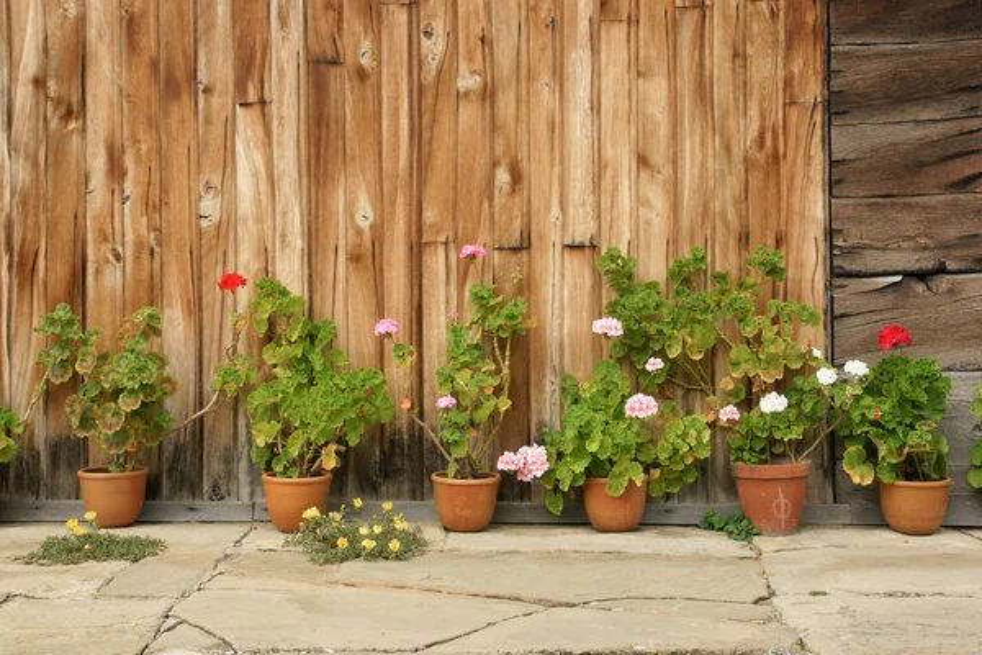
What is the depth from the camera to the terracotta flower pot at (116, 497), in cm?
462.5
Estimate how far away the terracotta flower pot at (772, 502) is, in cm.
448.8
